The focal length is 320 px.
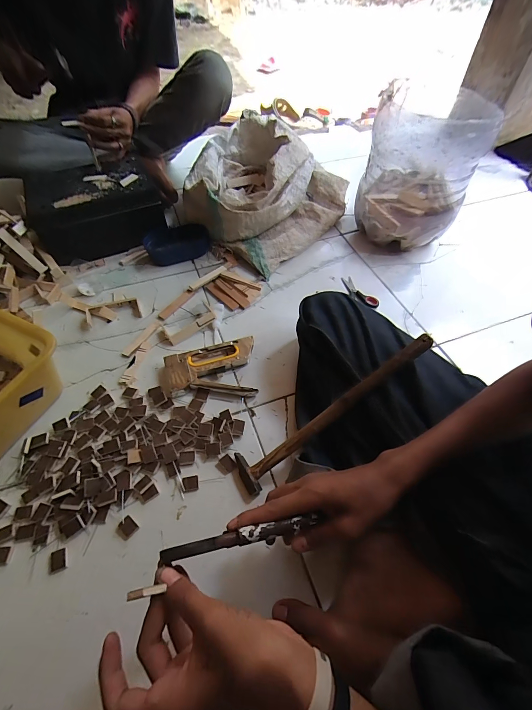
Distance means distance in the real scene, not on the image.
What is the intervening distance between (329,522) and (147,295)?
0.60m

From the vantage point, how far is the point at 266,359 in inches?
24.20

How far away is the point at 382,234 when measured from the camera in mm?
763

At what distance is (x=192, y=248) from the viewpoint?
78.3cm

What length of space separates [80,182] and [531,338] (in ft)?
3.38

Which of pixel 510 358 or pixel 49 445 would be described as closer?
pixel 49 445

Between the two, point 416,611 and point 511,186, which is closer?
point 416,611

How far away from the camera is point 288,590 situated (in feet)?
1.32

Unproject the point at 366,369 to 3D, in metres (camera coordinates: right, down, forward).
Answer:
(0.144, 0.021, 0.454)

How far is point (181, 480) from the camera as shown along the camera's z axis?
47.8cm

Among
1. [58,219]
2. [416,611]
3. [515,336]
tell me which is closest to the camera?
[416,611]

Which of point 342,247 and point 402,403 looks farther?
point 342,247

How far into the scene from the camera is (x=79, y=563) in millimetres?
413

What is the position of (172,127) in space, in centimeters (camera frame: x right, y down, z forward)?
(-25.0, -61.0, 85.0)

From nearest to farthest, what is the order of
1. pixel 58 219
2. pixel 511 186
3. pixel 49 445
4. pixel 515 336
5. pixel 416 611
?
pixel 416 611 → pixel 49 445 → pixel 515 336 → pixel 58 219 → pixel 511 186

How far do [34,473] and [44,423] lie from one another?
81 millimetres

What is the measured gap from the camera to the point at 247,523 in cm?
31.4

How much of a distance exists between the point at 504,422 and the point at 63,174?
99.1 cm

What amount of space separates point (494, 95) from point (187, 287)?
50.10 inches

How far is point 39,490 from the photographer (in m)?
0.46

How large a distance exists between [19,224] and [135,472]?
22.74 inches

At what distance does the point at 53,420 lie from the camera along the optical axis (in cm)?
52.6

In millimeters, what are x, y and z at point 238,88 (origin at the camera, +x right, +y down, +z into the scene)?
(-155, -1496, 1779)
